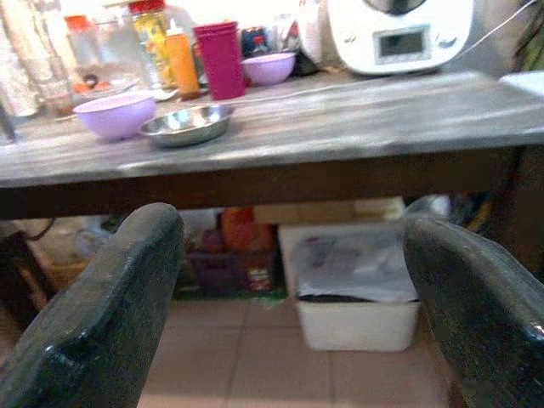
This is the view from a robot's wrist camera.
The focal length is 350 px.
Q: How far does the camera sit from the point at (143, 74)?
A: 105.1 centimetres
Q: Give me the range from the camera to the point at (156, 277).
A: 7.8 centimetres
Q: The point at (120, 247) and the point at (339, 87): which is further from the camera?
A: The point at (339, 87)
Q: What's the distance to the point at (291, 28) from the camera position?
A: 94.4 centimetres
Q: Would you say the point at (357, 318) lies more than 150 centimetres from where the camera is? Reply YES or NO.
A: NO
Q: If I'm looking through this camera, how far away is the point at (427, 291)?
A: 9.0 centimetres
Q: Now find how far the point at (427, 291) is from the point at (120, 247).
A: 7.7 centimetres
